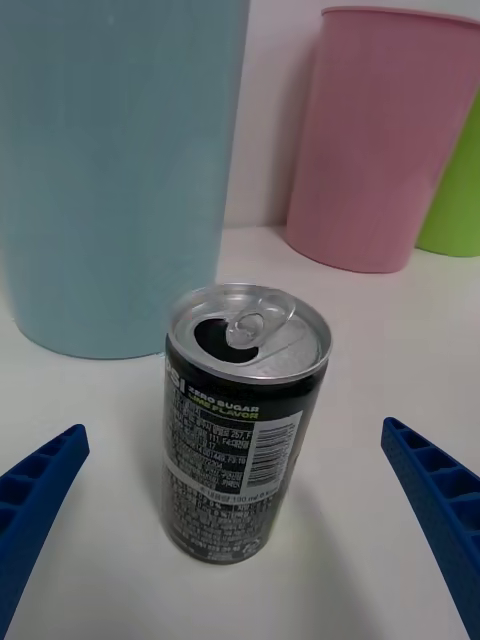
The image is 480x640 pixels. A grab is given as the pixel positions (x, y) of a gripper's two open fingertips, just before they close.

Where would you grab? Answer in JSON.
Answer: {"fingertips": [[136, 375], [345, 406]]}

